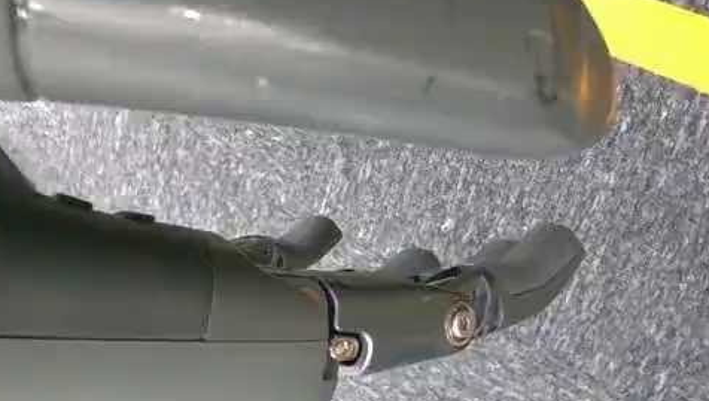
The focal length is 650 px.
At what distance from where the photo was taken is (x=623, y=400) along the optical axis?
64.4 cm

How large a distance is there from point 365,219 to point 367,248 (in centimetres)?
3.5

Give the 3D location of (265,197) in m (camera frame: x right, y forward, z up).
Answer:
(-0.115, 0.866, 0.005)

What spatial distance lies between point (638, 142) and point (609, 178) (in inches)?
1.74

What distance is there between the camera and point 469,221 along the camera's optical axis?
70.1cm

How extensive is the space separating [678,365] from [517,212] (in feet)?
0.691

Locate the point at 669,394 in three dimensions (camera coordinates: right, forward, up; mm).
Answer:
(306, 616, -188)

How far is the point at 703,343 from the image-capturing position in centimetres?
58.6

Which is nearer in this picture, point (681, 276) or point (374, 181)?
point (681, 276)

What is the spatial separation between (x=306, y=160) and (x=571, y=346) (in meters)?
0.378

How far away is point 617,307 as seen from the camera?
0.626m

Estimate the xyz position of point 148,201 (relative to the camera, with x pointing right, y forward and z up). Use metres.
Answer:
(-0.311, 1.008, -0.001)

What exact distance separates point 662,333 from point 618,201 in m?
0.132

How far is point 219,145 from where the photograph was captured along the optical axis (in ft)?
2.923

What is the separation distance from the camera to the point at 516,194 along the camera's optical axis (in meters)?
0.662

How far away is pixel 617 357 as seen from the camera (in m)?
0.638

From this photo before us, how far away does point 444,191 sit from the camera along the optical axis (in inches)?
27.92

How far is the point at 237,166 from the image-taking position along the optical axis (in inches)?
34.65

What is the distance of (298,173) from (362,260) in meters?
0.136
